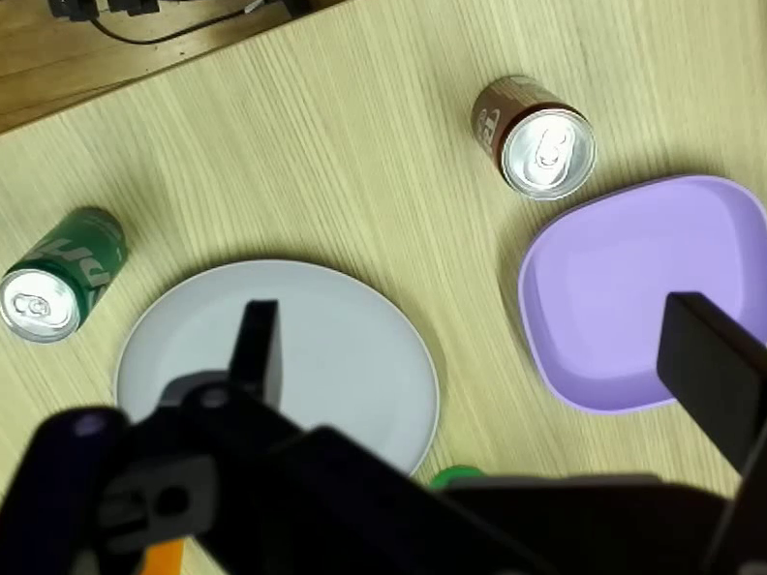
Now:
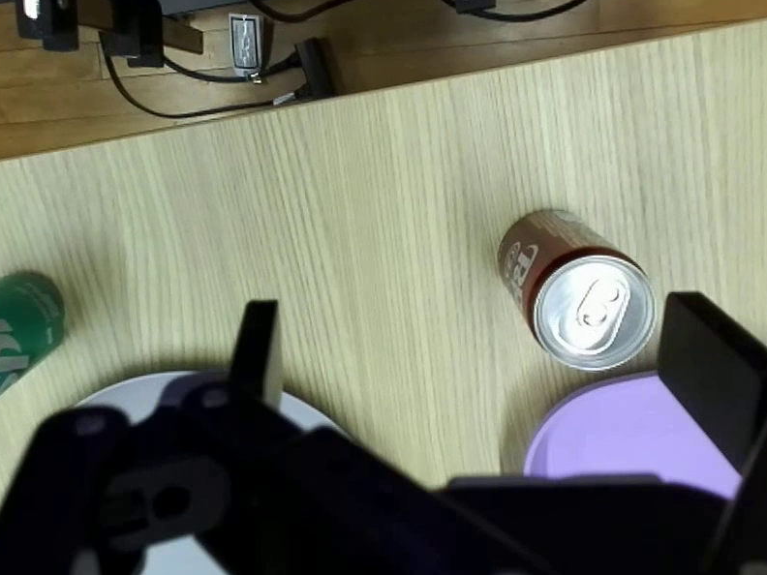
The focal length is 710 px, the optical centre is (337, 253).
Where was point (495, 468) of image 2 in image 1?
[496, 294]
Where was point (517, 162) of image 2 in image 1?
[474, 40]
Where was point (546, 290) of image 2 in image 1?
[509, 144]
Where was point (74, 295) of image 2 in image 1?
[128, 219]
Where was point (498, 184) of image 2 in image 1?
[462, 62]
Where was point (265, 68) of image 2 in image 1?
out of view
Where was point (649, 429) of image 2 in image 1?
[614, 241]
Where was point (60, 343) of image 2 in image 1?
[126, 259]
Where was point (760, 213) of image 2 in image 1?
[682, 47]
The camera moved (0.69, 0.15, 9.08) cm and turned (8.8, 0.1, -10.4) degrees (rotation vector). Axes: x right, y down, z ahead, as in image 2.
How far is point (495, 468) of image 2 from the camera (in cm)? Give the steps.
Same point in image 1: (496, 294)
Lens distortion: small
Without the rotation = (496, 294) rotated by (-8.8, -0.1, 10.4) degrees = (478, 434)
Shift in y = 434 - 468 = -34 px
Pixels from centre = 434 - 253 = 181 px
Depth = (focal length * move down - pixels from centre * move ahead) / shift = (710 * 0.15 - 181 * 9.08) / (-34) = (106.5 - 1643.48) / (-34) = -1536.98 / (-34) = 45.2 cm
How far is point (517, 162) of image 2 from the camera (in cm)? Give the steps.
Same point in image 1: (474, 40)
Lens distortion: small
Without the rotation = (474, 40) rotated by (-8.8, -0.1, 10.4) degrees = (494, 181)
Shift in x = 494 - 517 = -23 px
Pixels from centre = 494 - 337 = 157 px
Depth = (focal length * move right - pixels from centre * move ahead) / shift = (710 * 0.69 - 157 * 9.08) / (-23) = (489.9 - 1425.56) / (-23) = -935.66 / (-23) = 40.7 cm
